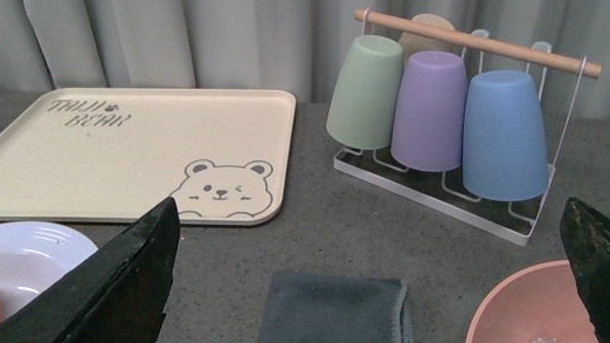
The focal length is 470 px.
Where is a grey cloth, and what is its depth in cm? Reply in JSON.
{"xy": [334, 323], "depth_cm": 37.6}
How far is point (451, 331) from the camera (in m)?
0.376
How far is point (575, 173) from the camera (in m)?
0.554
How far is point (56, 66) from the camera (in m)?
0.692
